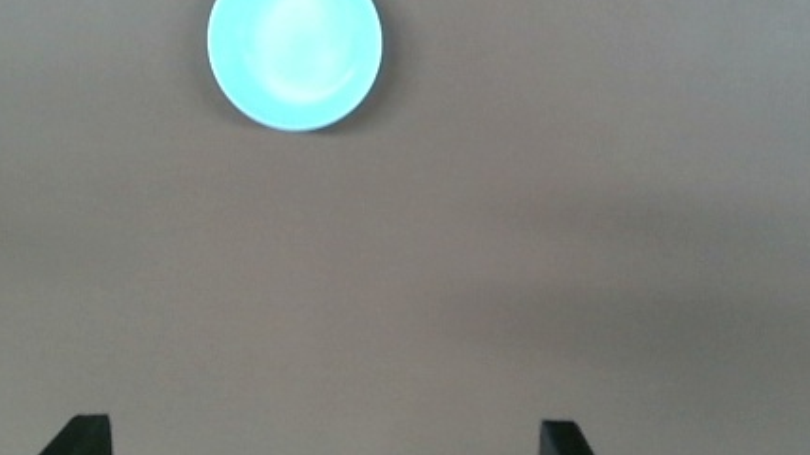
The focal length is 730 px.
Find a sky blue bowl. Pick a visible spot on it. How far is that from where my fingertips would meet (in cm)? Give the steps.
Where the fingertips would meet: at (332, 437), depth ≈ 16.4 cm
Sky blue bowl: at (293, 25), depth ≈ 53.7 cm
Forward = object depth - fingertip depth = 53.7 - 16.4 = 37.3 cm
Right of the fingertips ≈ -5.3 cm
Down from the fingertips ≈ -16.7 cm
Total distance = √(forward² + right² + down²) = √(37.3² + (-5.3)² + (-16.7)²) = 41.2 cm
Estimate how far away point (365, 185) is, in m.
0.563
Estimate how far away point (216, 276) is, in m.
0.580
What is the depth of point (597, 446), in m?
0.604
